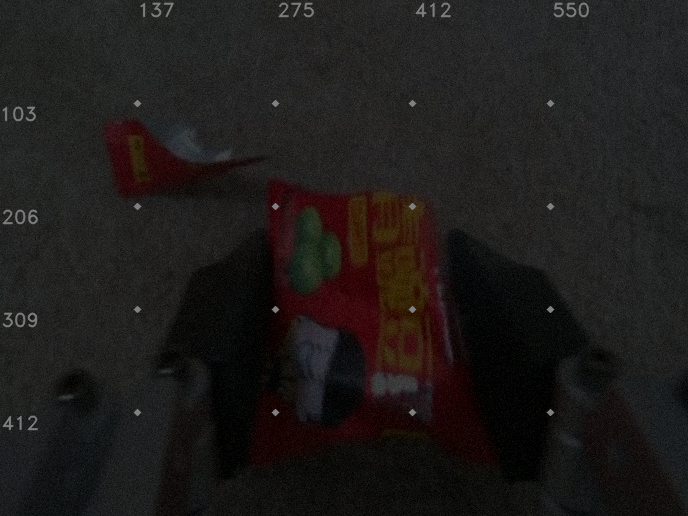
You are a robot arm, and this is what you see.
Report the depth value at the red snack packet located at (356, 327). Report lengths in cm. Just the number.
10.8
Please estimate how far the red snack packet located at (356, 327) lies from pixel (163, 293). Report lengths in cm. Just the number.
6.0
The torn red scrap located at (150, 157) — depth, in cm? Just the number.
13.2
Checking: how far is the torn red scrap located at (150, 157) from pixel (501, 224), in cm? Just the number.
10.6
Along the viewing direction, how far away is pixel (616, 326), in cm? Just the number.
13.4
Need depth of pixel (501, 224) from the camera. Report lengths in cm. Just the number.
14.2
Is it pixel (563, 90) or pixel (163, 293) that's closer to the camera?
pixel (163, 293)
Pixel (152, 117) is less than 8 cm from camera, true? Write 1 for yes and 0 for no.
0
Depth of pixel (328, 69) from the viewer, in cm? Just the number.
15.4
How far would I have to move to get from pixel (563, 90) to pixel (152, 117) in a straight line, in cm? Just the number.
13.5
